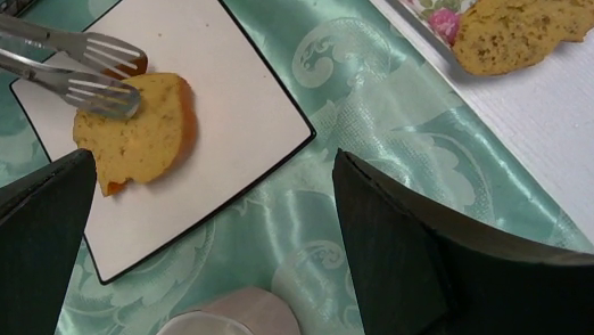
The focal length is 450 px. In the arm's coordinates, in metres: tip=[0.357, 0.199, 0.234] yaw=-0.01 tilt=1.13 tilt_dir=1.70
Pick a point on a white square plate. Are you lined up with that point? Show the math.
White square plate: pixel (232, 94)
Going straight down, the gripper lands at: (302, 192)
Error right in the picture ≈ -0.054 m
Error up in the picture ≈ 0.079 m
Picture right, in the arm's axes = (cos(yaw), sin(yaw)) = (cos(-0.01), sin(-0.01)) = (1.000, -0.010)
Picture up, in the arm's axes = (-sin(yaw), cos(yaw)) = (0.010, 1.000)
Move = error right × picture right + error up × picture up = -0.054 × (1.000, -0.010) + 0.079 × (0.010, 1.000) = (-0.053, 0.080) m
Target = tip + move = (0.357, 0.199) + (-0.053, 0.080) = (0.304, 0.279) m
Length of the move = √((-0.053)² + 0.080²) = 0.096 m
Lined up (within 0.02 m)? 0.096 ≥ 0.02, so no
